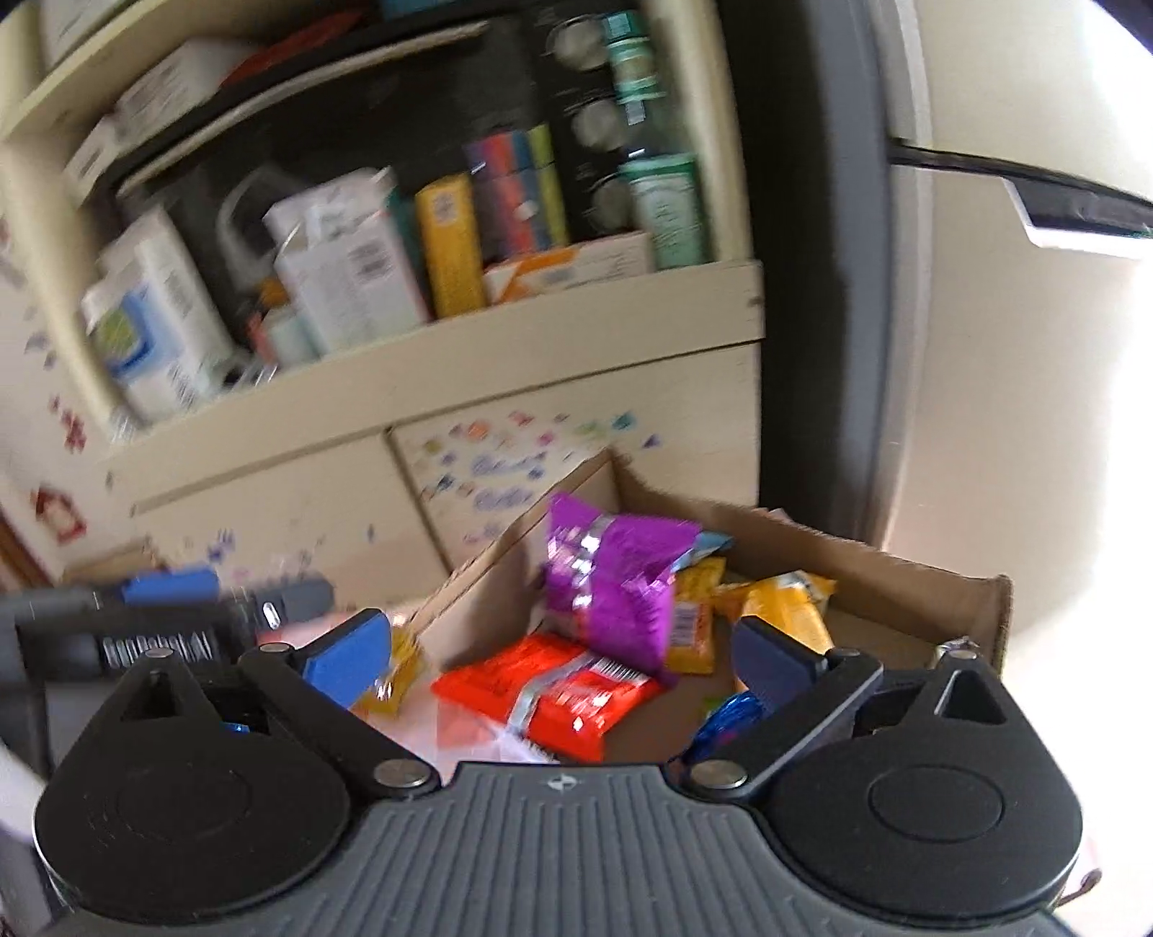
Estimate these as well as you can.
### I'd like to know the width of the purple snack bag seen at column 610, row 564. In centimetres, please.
7.6

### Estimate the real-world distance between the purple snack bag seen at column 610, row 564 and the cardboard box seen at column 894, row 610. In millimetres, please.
181

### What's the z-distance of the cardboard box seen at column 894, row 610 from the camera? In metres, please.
0.279

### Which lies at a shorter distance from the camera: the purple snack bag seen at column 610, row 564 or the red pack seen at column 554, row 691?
red pack

